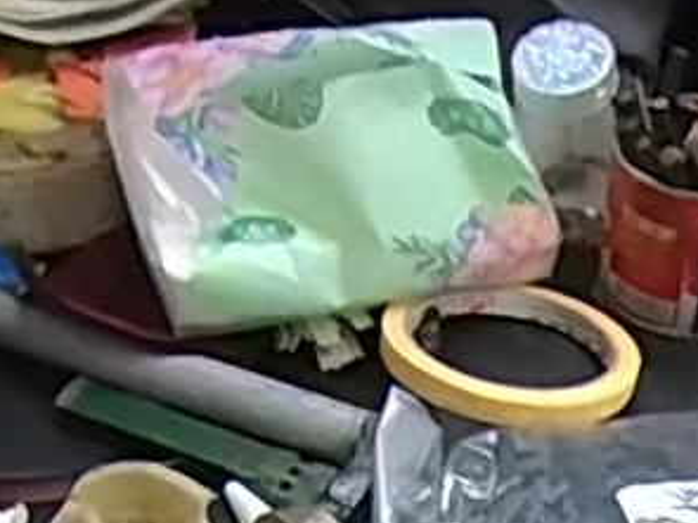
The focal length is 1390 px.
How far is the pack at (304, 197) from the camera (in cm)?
50.9
